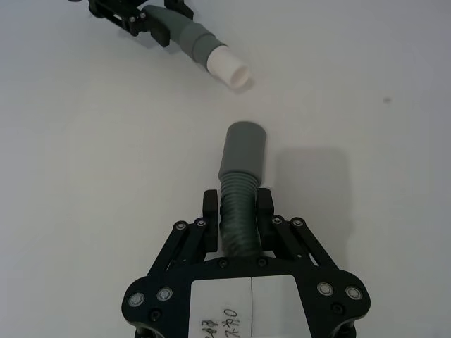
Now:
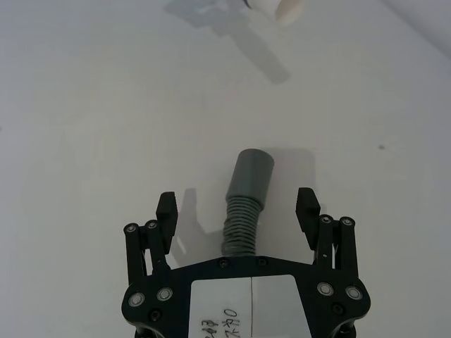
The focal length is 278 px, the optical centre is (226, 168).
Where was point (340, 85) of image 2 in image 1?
[331, 30]
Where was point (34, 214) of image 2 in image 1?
[36, 236]
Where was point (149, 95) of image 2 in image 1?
[132, 94]
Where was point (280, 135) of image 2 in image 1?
[274, 97]
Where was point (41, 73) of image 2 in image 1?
[29, 102]
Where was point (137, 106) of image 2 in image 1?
[122, 108]
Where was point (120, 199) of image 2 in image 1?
[117, 202]
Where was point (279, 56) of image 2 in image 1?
[259, 21]
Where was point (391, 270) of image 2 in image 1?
[440, 213]
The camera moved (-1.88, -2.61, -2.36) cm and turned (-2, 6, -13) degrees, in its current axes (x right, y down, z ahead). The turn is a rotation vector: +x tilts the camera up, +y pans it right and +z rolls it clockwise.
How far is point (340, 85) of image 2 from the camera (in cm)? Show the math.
Match in image 1: (331, 30)
Lens distortion: small
Without the rotation = (331, 30) rotated by (2, -6, 13) degrees = (329, 47)
Disparity in y = 47 - 85 = -38 px
Pixels from centre = 47 - 168 = -121 px
Depth = (focal length * move down - pixels from centre * move ahead) / disparity = (278 * (-2.61) - (-121) * (-2.36)) / (-38) = (-725.58 - 285.56) / (-38) = -1011.14 / (-38) = 26.6 cm
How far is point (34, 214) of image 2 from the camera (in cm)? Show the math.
Match in image 1: (36, 236)
Lens distortion: small
Without the rotation = (36, 236) rotated by (2, -6, 13) degrees = (-19, 180)
Disparity in x = -19 - 34 = -53 px
Pixels from centre = -19 - 226 = -245 px
Depth = (focal length * move right - pixels from centre * move ahead) / disparity = (278 * (-1.88) - (-245) * (-2.36)) / (-53) = (-522.64 - 578.2) / (-53) = -1100.84 / (-53) = 20.8 cm
